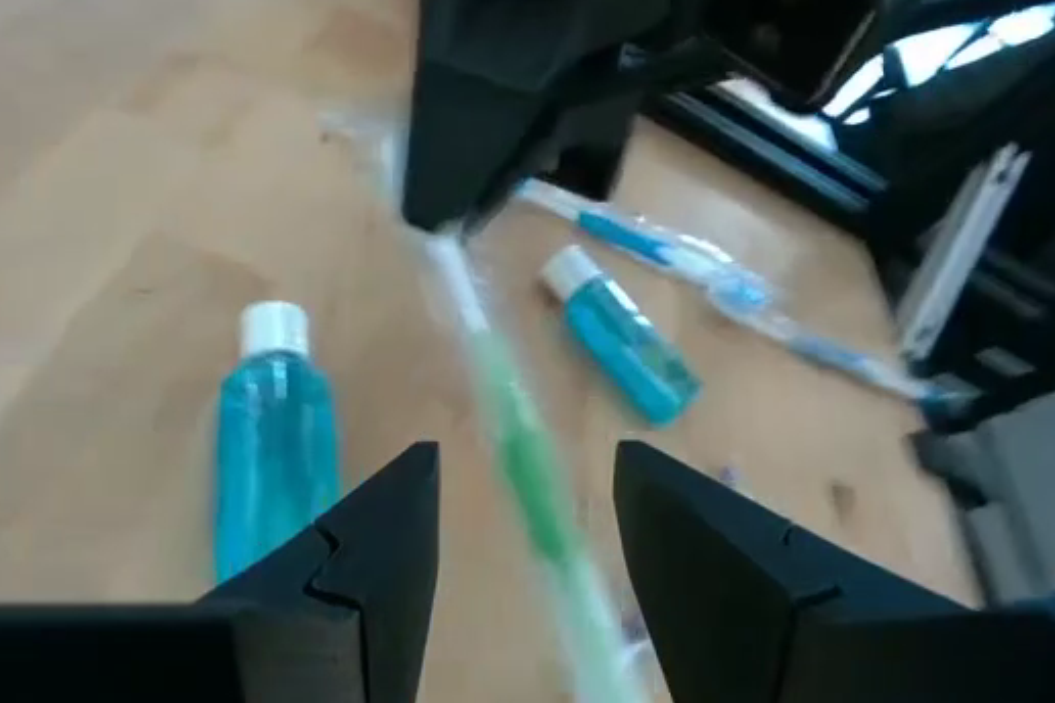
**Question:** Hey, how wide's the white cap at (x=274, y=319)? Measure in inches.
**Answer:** approximately 0.9 inches

